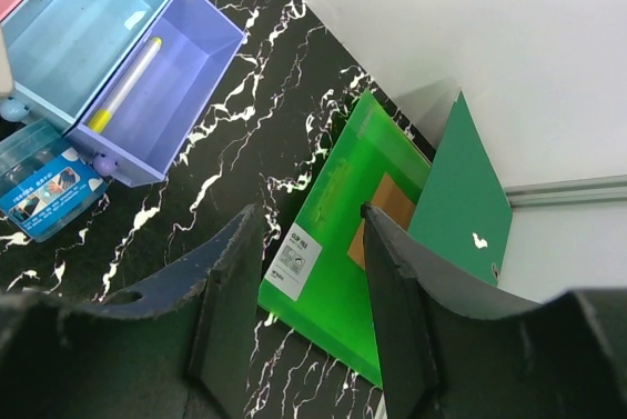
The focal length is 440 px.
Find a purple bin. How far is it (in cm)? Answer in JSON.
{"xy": [142, 137], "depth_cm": 41.0}
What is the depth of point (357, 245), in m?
0.557
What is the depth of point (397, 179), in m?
0.624
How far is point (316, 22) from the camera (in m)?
0.587
